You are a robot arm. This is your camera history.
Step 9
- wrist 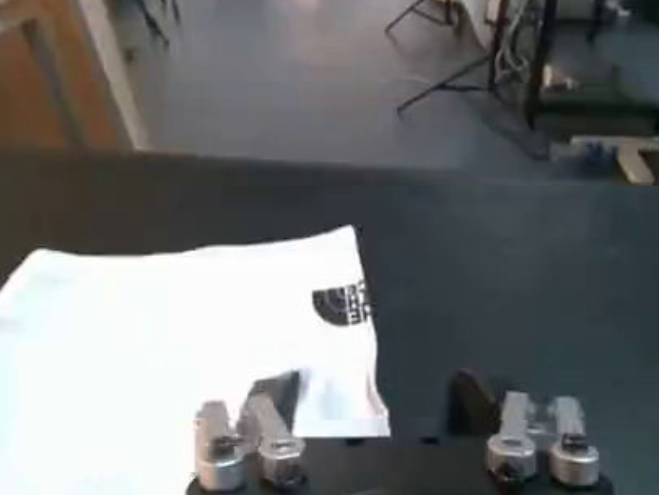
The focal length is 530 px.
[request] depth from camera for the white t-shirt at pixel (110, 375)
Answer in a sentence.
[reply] The camera sees the white t-shirt at pixel (110, 375) at a depth of 0.24 metres.
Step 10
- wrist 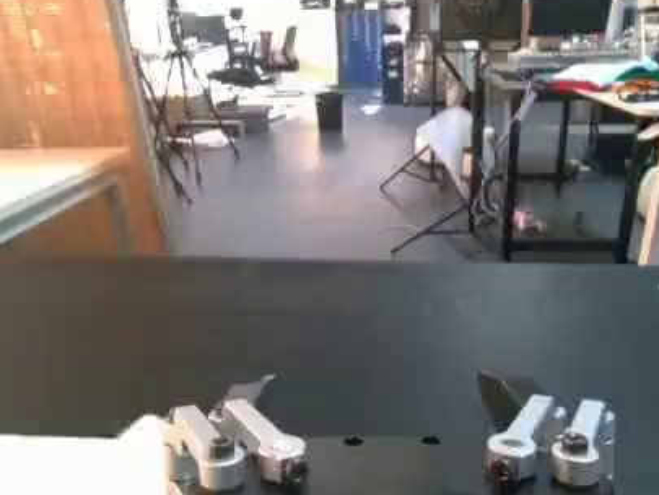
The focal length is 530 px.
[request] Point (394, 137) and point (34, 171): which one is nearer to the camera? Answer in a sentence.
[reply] Comparing point (394, 137) with point (34, 171), the nearer to the camera is point (34, 171).
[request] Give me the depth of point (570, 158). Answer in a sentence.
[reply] Looking through the camera, point (570, 158) is about 3.85 metres away.
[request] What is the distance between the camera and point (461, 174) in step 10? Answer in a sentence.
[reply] The z-distance from the camera to point (461, 174) in step 10 is 3.25 metres.
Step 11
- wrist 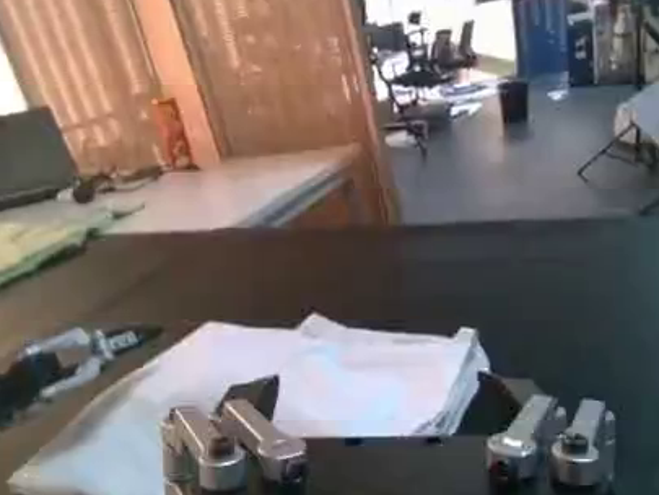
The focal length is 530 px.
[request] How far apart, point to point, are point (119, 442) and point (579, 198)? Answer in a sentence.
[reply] distance from point (119, 442) to point (579, 198) is roughly 3.07 metres
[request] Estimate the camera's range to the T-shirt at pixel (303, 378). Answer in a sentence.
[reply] In camera coordinates, the T-shirt at pixel (303, 378) has a depth of 0.42 metres.
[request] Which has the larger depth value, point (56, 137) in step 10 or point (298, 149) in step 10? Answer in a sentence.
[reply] Of point (56, 137) in step 10 and point (298, 149) in step 10, the camera is farther from point (298, 149) in step 10.
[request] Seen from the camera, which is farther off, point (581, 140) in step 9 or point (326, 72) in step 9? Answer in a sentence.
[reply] Of the two, point (581, 140) in step 9 and point (326, 72) in step 9, the farther is point (326, 72) in step 9.
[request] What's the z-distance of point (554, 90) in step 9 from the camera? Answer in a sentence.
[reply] The camera sees point (554, 90) in step 9 at a depth of 2.29 metres.
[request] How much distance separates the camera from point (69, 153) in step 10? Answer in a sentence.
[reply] Measured from the camera, point (69, 153) in step 10 is 1.24 metres away.
